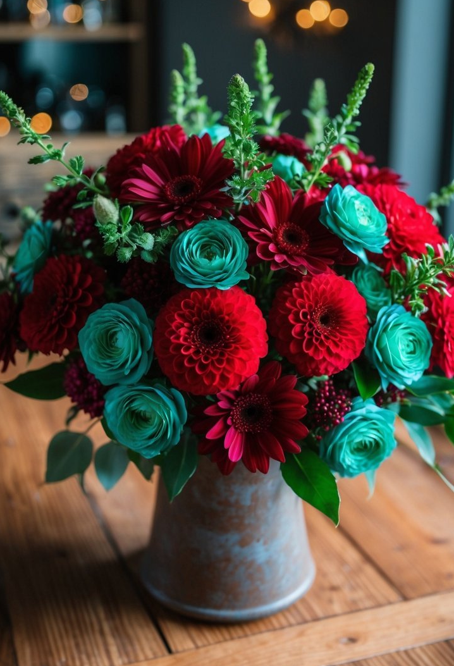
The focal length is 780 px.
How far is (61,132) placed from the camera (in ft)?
9.61

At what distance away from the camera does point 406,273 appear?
0.73m

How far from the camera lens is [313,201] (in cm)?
72

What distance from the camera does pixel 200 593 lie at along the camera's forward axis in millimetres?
824

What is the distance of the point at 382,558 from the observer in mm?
946

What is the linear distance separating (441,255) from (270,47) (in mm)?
2346

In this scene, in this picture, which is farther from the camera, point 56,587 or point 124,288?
point 56,587

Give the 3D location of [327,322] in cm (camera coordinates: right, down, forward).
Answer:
(9, -1, 68)

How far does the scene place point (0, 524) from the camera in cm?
101

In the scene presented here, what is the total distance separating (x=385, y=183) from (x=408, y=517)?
1.52 feet

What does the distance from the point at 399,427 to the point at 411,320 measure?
674mm

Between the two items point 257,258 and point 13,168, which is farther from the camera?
point 13,168

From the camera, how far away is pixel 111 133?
294 cm

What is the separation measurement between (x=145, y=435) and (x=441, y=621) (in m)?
0.39

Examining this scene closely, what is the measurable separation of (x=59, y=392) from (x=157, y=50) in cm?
232

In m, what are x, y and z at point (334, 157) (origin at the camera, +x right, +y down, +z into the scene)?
(0.12, -0.19, 0.83)

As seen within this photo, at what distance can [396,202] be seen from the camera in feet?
2.48

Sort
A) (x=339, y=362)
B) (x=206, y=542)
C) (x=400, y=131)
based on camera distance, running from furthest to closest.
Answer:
(x=400, y=131) → (x=206, y=542) → (x=339, y=362)

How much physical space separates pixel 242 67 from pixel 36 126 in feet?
2.62

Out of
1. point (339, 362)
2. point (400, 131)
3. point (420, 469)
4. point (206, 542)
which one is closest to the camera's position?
point (339, 362)

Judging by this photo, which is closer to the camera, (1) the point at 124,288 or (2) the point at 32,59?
(1) the point at 124,288

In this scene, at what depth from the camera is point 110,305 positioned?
2.28ft

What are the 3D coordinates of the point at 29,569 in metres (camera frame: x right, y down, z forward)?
(-0.23, 0.28, 0.91)
